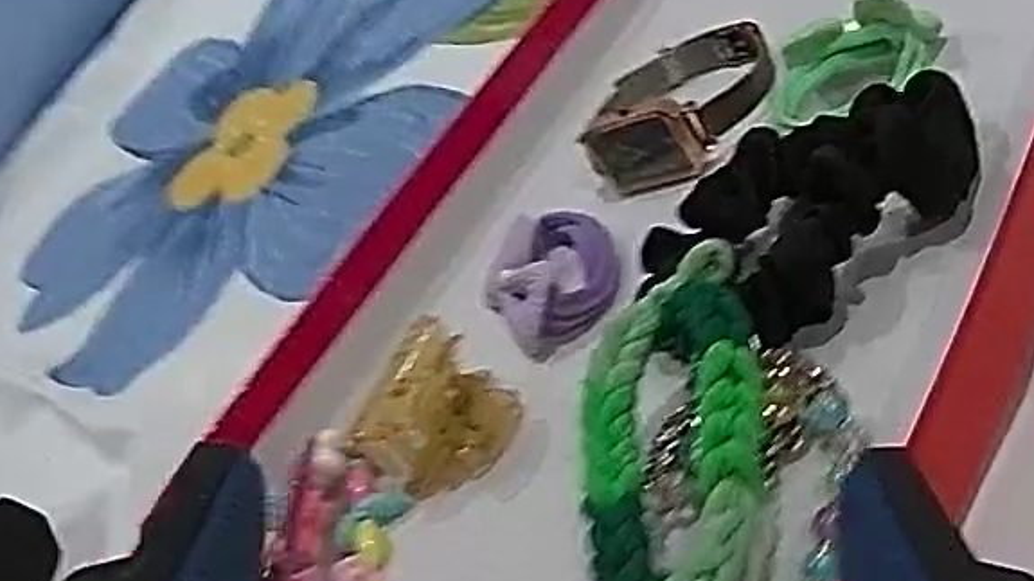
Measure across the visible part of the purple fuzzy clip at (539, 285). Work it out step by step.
Actual span ≈ 3.7 cm
Edge pixels: (502, 316), (607, 230)
Apparent span = √((607 - 502)² + (316 - 230)²) = 136 px
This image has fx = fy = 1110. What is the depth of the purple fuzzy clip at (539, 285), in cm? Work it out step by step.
Depth = focal length × actual span / apparent span = 1110 × 3.7 / 136 = 30.2 cm
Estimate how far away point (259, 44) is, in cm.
55.9
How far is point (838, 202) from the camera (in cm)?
23.6
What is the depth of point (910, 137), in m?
0.229
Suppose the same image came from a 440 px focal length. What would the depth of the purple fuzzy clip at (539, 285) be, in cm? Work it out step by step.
Depth = focal length × actual span / apparent span = 440 × 3.7 / 136 = 12.0 cm
